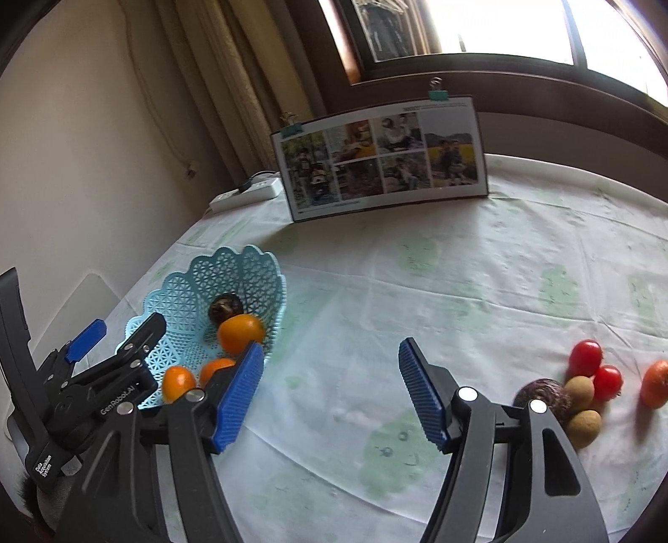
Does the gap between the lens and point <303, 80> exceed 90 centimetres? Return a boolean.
False

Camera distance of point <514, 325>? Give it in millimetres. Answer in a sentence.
Point <514, 325> sits 170 millimetres from the camera.

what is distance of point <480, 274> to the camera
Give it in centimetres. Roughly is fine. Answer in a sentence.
Looking through the camera, point <480, 274> is about 22 centimetres away.

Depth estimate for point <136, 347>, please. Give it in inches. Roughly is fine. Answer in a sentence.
Point <136, 347> sits 5 inches from the camera.

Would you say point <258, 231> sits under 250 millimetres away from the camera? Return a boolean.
False

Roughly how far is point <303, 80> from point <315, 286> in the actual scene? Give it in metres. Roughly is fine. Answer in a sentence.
Taking depth into account, point <303, 80> and point <315, 286> are 0.73 metres apart.

